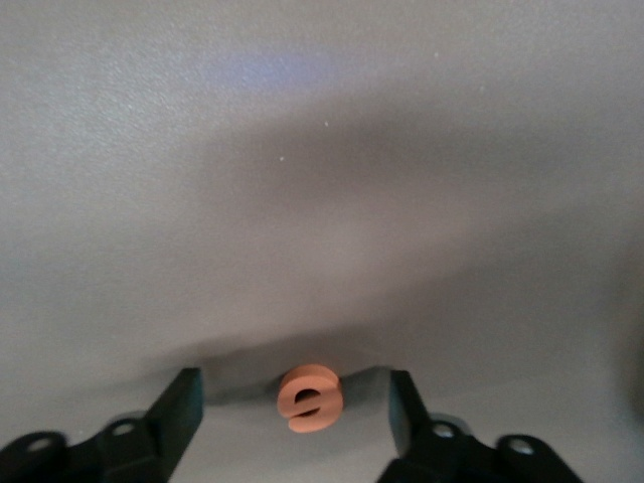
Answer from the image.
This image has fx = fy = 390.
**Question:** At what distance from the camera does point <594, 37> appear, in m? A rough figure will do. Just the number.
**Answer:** 0.12

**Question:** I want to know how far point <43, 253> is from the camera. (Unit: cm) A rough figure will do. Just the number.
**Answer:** 14

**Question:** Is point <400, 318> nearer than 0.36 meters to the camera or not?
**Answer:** Yes.

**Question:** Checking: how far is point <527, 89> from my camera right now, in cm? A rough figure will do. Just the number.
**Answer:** 13

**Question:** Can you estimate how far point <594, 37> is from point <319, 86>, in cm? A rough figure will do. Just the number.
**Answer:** 9

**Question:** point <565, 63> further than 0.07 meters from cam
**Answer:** Yes.

